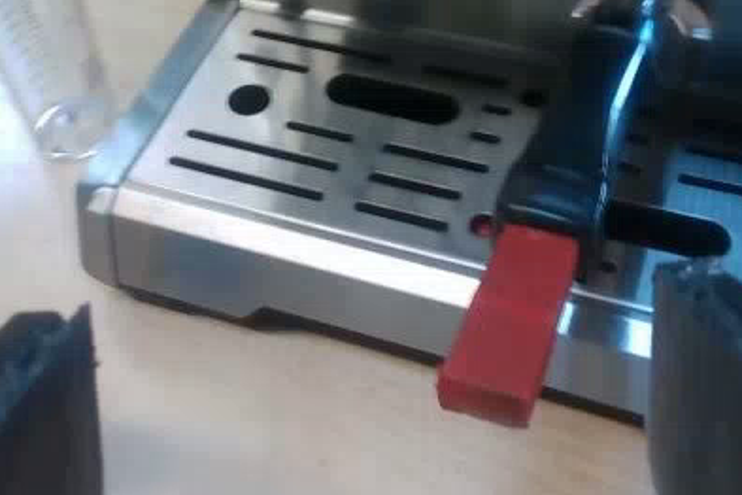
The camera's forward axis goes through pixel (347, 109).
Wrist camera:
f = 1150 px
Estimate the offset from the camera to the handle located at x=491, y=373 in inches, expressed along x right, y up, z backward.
(1.3, -2.3, -10.2)
